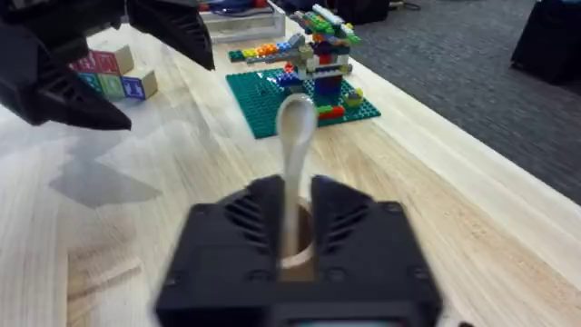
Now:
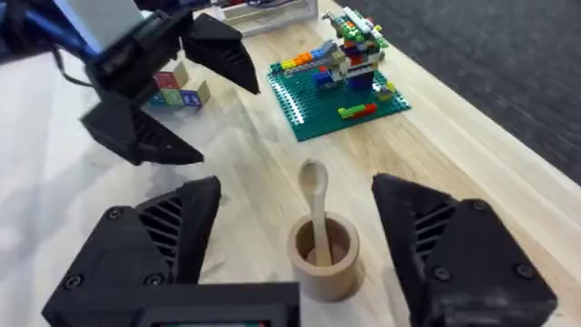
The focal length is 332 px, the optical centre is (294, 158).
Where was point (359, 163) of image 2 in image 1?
[324, 163]
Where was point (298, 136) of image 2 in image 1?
[255, 133]
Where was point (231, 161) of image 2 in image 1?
[171, 153]
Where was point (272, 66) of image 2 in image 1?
[232, 53]
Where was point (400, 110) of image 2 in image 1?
[370, 116]
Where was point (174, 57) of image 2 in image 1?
[116, 24]
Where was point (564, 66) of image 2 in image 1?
[505, 133]
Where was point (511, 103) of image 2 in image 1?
hidden
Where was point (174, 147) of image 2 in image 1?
[91, 102]
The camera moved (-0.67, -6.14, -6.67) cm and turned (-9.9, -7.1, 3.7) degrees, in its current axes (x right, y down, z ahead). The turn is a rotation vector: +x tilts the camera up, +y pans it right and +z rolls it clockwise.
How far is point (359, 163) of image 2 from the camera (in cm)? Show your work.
In image 1: (324, 163)
Lens distortion: small
Corrected for the turn = (324, 163) rotated by (9.9, 7.1, -3.7) degrees = (365, 101)
Disparity in y = 101 − 163 = -62 px
Pixels from centre = 101 − 158 = -57 px
Depth = (focal length × move down − pixels from centre × move ahead) / disparity = (332 × (-6.14) − (-57) × (-6.67)) / (-62) = (-2038.48 − 380.19) / (-62) = -2418.67 / (-62) = 39.0 cm
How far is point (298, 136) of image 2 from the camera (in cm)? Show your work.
In image 1: (255, 133)
Lens distortion: small
Corrected for the turn = (255, 133) rotated by (9.9, 7.1, -3.7) degrees = (292, 76)
Disparity in y = 76 − 136 = -60 px
Pixels from centre = 76 − 158 = -82 px
Depth = (focal length × move down − pixels from centre × move ahead) / disparity = (332 × (-6.14) − (-82) × (-6.67)) / (-60) = (-2038.48 − 546.94) / (-60) = -2585.42 / (-60) = 43.1 cm
